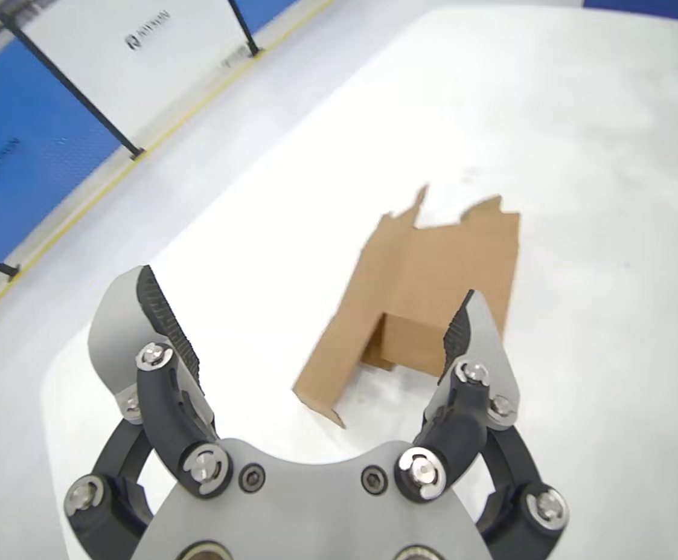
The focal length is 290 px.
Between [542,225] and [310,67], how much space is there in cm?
231.6

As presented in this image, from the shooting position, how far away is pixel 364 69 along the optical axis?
20.58 inches

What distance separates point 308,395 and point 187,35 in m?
2.966

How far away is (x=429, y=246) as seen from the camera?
240 mm

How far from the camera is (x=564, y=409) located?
20.8 cm

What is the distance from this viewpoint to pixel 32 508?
0.954 meters

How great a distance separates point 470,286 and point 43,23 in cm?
287.5

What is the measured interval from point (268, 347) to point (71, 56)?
2.722 meters

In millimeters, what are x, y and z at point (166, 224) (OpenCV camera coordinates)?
(-1008, -327, 1593)

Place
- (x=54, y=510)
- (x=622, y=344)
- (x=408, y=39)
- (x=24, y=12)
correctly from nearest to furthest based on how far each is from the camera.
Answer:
(x=622, y=344) → (x=408, y=39) → (x=54, y=510) → (x=24, y=12)

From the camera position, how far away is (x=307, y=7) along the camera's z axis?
2603mm

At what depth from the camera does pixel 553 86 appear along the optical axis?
1.207 ft

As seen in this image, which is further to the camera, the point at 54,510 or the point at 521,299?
the point at 54,510

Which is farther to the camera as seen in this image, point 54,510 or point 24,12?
point 24,12

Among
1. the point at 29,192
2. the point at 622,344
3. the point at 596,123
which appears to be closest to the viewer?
the point at 622,344

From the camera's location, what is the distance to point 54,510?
93.0 centimetres

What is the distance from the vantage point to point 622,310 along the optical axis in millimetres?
228

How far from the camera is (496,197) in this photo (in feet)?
0.845

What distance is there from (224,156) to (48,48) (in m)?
1.408

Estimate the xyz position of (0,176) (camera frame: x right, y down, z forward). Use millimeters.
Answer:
(-2379, -732, 1658)

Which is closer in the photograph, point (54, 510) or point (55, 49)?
point (54, 510)

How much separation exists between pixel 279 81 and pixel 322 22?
0.884 metres

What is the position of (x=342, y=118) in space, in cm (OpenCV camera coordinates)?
(0.5, -26.4, 46.8)
